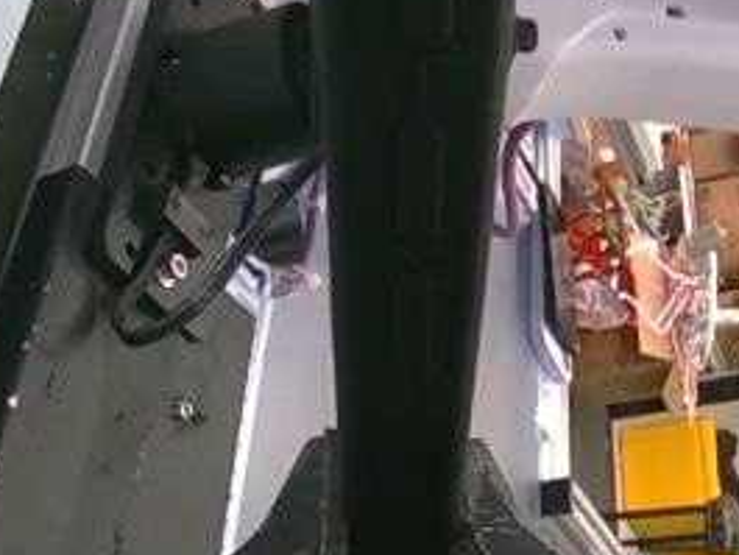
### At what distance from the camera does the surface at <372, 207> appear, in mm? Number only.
80

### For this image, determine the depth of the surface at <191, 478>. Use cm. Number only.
42.2

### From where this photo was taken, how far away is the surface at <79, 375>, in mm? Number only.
379

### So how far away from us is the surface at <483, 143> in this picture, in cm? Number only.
7.6

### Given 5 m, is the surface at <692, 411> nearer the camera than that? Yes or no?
yes

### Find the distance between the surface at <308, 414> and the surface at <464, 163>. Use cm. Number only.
45.2

